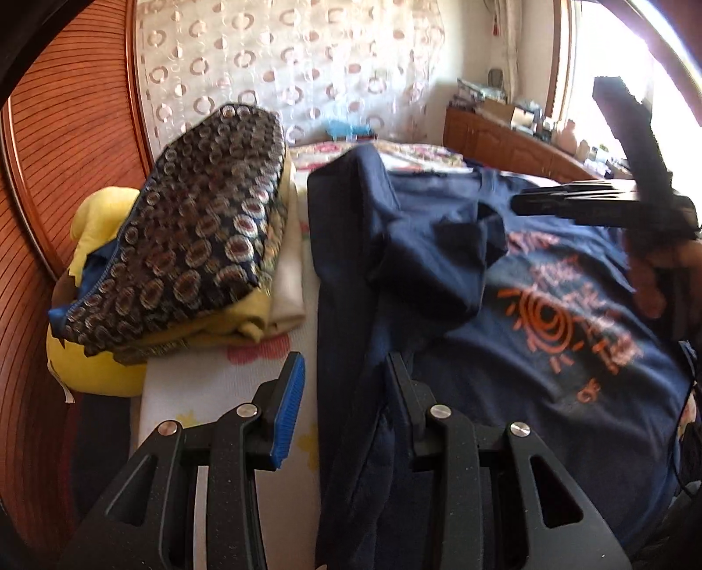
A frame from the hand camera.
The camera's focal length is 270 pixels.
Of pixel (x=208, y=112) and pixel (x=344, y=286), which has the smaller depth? Pixel (x=344, y=286)
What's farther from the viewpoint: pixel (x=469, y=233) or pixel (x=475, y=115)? Pixel (x=475, y=115)
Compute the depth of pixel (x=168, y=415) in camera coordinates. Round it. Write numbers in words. Five inches
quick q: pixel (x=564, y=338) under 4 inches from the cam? No
